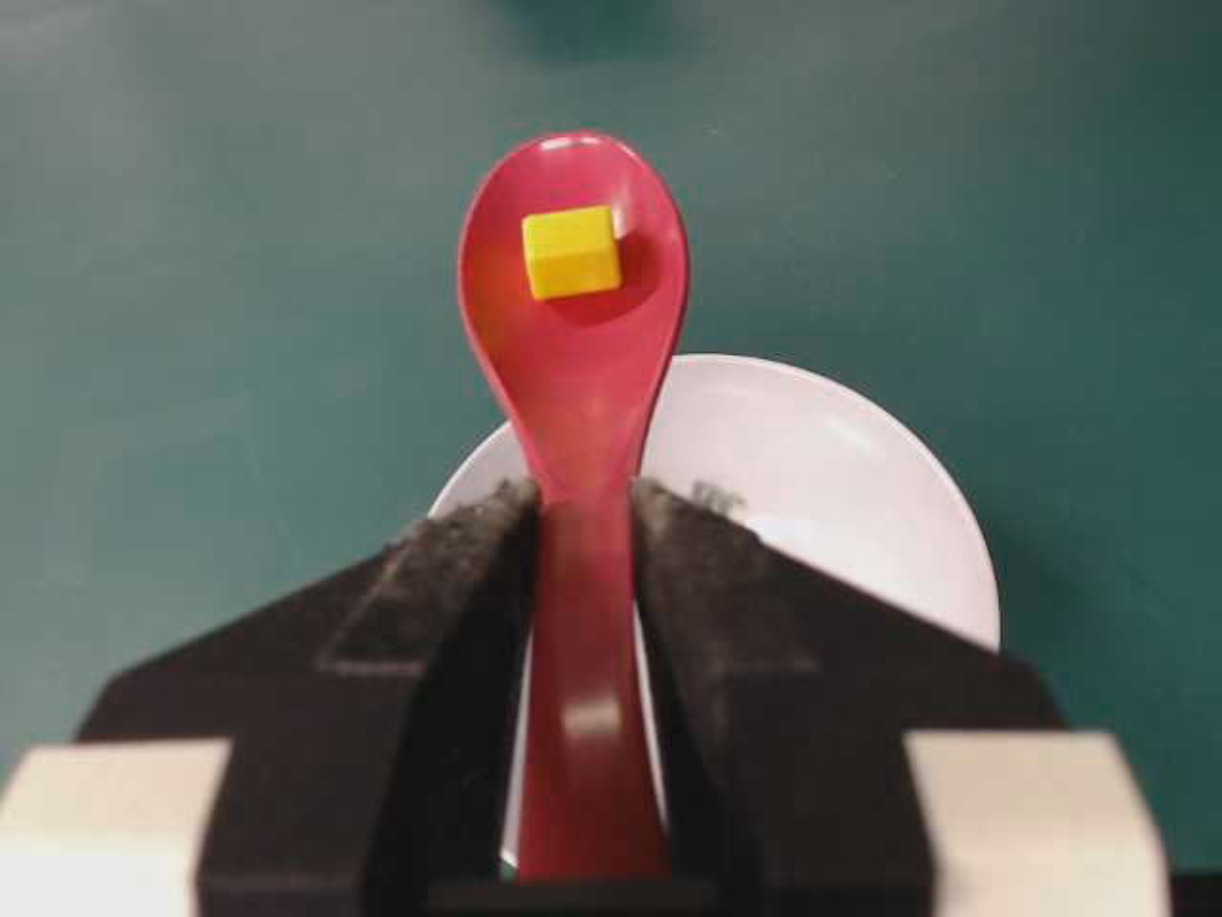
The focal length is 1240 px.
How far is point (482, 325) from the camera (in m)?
0.182
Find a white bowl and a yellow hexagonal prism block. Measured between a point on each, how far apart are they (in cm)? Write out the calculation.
White bowl: pixel (820, 476), depth: about 34.9 cm
Yellow hexagonal prism block: pixel (568, 251), depth: about 17.9 cm
Gap in the image plane: about 7.3 cm
Depth gap = 34.9 - 17.9 = 17.0 cm
Total distance = sqrt(gap in the image plane^2 + depth gap^2) = sqrt(7.3^2 + 17.0^2) = 18.5 cm
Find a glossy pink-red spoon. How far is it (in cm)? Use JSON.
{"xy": [571, 362], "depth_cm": 17.8}
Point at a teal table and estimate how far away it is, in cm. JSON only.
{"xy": [189, 287], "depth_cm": 48.1}
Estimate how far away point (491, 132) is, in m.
0.503
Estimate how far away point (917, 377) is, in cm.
41.4
